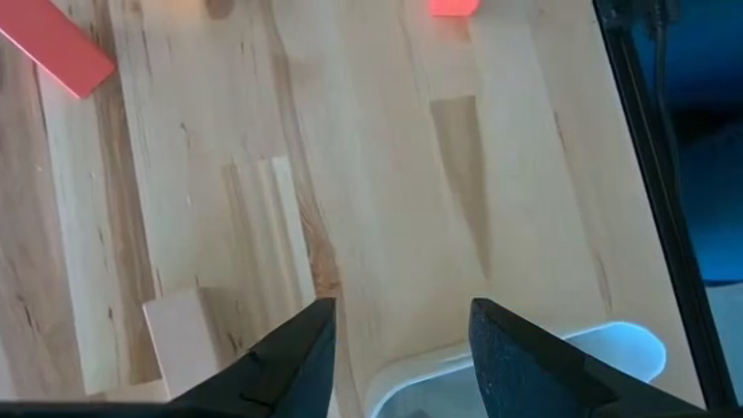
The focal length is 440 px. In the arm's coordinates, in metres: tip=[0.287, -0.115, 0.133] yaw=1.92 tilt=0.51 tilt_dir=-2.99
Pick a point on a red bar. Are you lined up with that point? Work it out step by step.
Red bar: pixel (55, 42)
Where the gripper would land: (360, 316)
Error right in the image ~ -0.169 m
Error up in the image ~ 0.147 m
Image right, in the arm's axes = (cos(yaw), sin(yaw)) = (cos(1.92), sin(1.92)) = (-0.342, 0.940)
Image up, in the arm's axes = (-sin(yaw), cos(yaw)) = (-0.940, -0.342)
Move = error right * image right + error up * image up = -0.169 * (-0.342, 0.940) + 0.147 * (-0.940, -0.342) = (-0.080, -0.209) m
Goal = tip + move = (0.287, -0.115) + (-0.080, -0.209) = (0.207, -0.324) m
Distance to move = sqrt((-0.080)**2 + (-0.209)**2) = 0.224 m
Lined up (within 0.02 m)? 0.224 >= 0.02, so no
